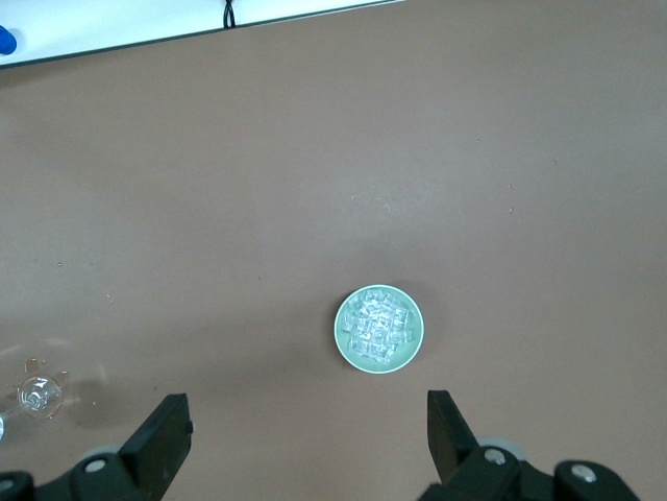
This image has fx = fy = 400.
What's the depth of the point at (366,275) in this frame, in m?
0.655 m
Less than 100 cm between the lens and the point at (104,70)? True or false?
true
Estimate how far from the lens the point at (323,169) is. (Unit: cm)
65.0 cm
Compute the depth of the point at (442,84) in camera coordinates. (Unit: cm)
64.5 cm
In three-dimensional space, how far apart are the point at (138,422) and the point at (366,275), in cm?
45.0 cm
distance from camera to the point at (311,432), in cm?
66.4 cm
